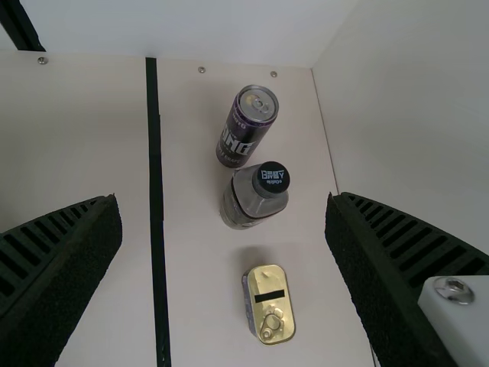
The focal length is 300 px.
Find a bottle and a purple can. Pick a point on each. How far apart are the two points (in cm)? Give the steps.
Bottle: pixel (255, 195), depth ≈ 34.2 cm
Purple can: pixel (254, 112), depth ≈ 36.8 cm
Gap across the image ≈ 10.0 cm
Depth gap = 36.8 - 34.2 = 2.6 cm
Total distance = √(gap across the image² + depth gap²) = √(10.0² + 2.6²) = 10.3 cm
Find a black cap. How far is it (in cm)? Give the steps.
Pixel: (272, 175)
Edge pixels: (257, 177), (289, 177)
Size in pixels = 289 - 257 = 32 px
Actual size ≈ 3.7 cm
Distance from the camera = focal length · actual size / size in pixels = 300 · 3.7 / 32 = 34.7 cm
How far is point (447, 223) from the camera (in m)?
0.346
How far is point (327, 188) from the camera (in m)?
0.534
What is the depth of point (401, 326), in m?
0.063
